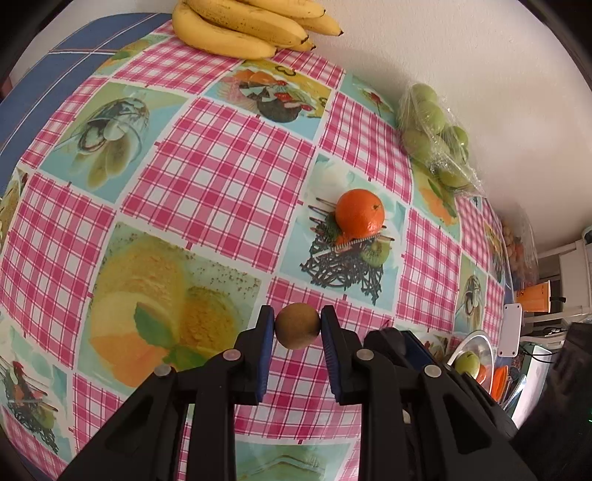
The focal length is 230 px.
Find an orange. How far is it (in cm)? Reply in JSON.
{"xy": [358, 209], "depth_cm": 16.3}
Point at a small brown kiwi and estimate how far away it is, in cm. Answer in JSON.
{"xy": [296, 321], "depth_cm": 11.3}
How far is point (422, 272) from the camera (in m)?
0.22
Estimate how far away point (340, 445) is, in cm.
15.1
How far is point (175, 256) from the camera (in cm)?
13.6
